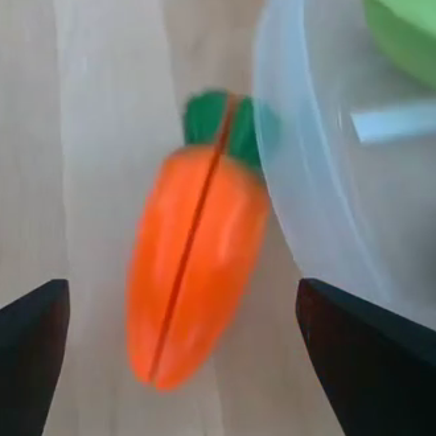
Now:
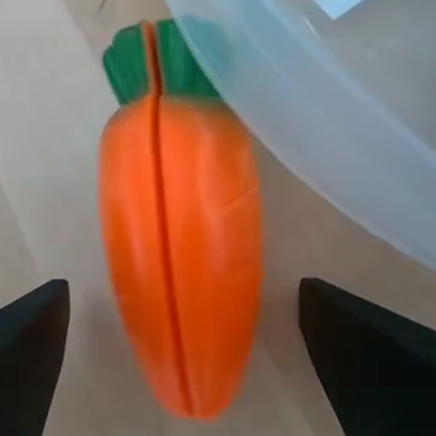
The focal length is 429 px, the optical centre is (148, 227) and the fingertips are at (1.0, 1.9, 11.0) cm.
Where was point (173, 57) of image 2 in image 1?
[241, 129]
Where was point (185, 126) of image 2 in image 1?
[230, 183]
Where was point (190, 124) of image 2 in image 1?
[234, 184]
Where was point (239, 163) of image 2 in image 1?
[257, 222]
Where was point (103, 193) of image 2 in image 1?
[150, 203]
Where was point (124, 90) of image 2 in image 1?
[196, 135]
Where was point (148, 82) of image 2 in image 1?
[215, 138]
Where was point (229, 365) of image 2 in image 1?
[194, 355]
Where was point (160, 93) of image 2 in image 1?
[221, 152]
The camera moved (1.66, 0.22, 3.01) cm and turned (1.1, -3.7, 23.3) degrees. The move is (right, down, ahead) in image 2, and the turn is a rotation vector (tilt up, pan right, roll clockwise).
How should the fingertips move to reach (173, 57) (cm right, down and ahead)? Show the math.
Same point in image 1: (241, 129)
Lens distortion: small
Corrected for the turn = (241, 129) rotated by (-1.1, 3.7, -23.3) degrees = (224, 102)
Shift in x = 224 − 173 = 51 px
Pixels from centre = 224 − 148 = 76 px
Depth = (focal length × move right − pixels from centre × move ahead) ÷ shift = (429 × 1.66 − 76 × 3.01) ÷ 51 = (712.14 − 228.76) ÷ 51 = 483.38 ÷ 51 = 9.5 cm
Right of the camera = (x − centre x) × depth ÷ focal length = (173 − 148) × 9.5 ÷ 429 = 0.6 cm
Down from the camera = (y − centre y) × depth ÷ focal length = (57 − 227) × 9.5 ÷ 429 = -3.8 cm
From the fingertips = (right, down, depth) − fingertips = (0.6, -3.8, 9.5) − (1.0, 1.9, 11.0) = (-0.4, -5.7, -1.5) cm
Between the fingers? no
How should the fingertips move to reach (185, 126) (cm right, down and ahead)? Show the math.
Same point in image 1: (230, 183)
Lens distortion: small
Corrected for the turn = (230, 183) rotated by (-1.1, 3.7, -23.3) degrees = (235, 156)
Shift in x = 235 − 185 = 50 px
Pixels from centre = 235 − 148 = 87 px
Depth = (focal length × move right − pixels from centre × move ahead) ÷ shift = (429 × 1.66 − 87 × 3.01) ÷ 50 = (712.14 − 261.87) ÷ 50 = 450.27 ÷ 50 = 9.0 cm
Right of the camera = (x − centre x) × depth ÷ focal length = (185 − 148) × 9.0 ÷ 429 = 0.8 cm
Down from the camera = (y − centre y) × depth ÷ focal length = (126 − 227) × 9.0 ÷ 429 = -2.1 cm
From the fingertips = (right, down, depth) − fingertips = (0.8, -2.1, 9.0) − (1.0, 1.9, 11.0) = (-0.2, -4.0, -2.0) cm
Between the fingers? no
